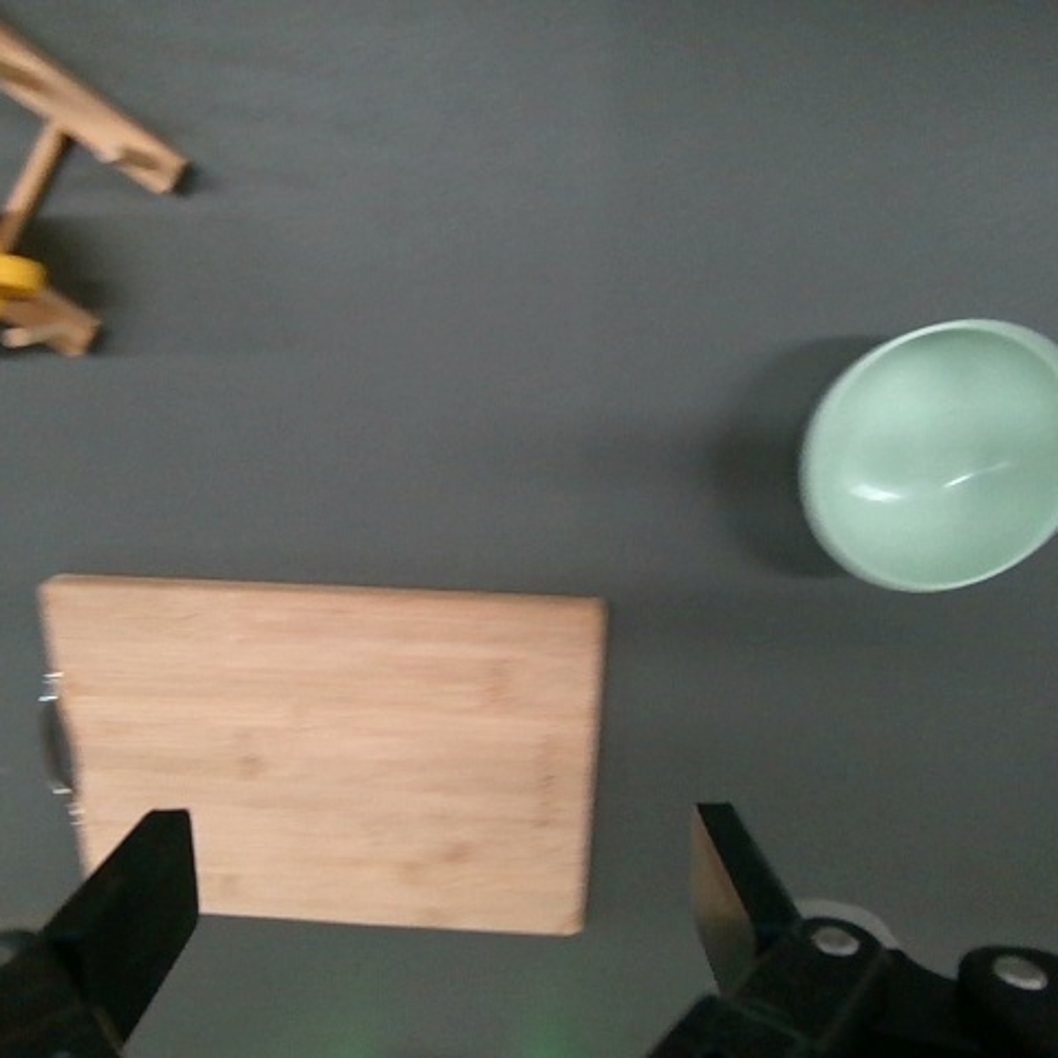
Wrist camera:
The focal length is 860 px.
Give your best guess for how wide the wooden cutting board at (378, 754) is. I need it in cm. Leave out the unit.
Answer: 33.2
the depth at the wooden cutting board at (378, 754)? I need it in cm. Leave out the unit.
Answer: 52.8
